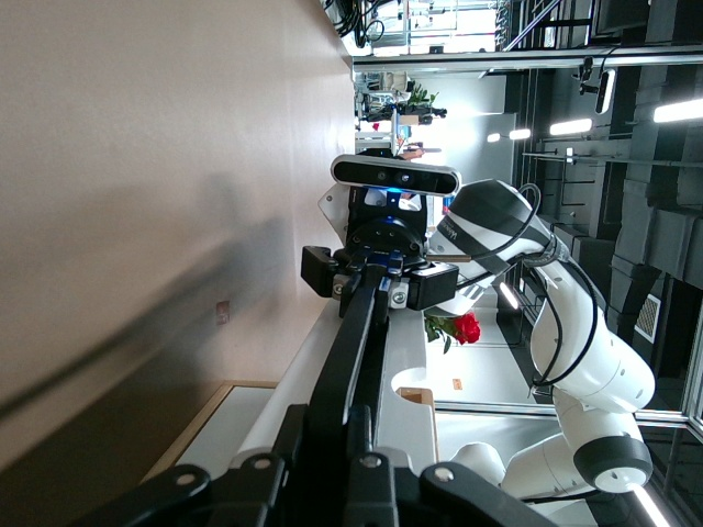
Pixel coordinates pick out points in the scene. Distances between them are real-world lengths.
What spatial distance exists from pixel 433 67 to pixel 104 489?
1.410 m

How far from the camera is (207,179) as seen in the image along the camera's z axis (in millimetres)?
384

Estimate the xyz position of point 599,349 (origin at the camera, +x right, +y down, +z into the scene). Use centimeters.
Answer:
(30.9, 10.3, 53.5)

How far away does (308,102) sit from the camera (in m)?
0.770

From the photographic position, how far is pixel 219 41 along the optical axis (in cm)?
40.0

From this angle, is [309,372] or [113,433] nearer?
[309,372]

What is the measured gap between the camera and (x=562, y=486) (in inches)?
25.92

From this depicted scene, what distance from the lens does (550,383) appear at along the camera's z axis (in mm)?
549

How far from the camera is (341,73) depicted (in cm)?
115.5

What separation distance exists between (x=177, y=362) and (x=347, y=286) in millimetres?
175

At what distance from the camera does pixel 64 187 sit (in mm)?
224

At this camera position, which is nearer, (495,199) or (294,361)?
(294,361)

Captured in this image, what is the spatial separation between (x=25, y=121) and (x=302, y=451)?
200 millimetres

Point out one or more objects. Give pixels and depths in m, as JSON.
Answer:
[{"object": "handle", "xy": [365, 329], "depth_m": 0.197}]

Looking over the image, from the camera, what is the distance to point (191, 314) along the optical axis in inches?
14.22

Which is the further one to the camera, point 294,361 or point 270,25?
point 270,25

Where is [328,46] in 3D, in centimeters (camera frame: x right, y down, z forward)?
(-5.9, -50.3, 96.0)

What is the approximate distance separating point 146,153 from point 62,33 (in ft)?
0.279
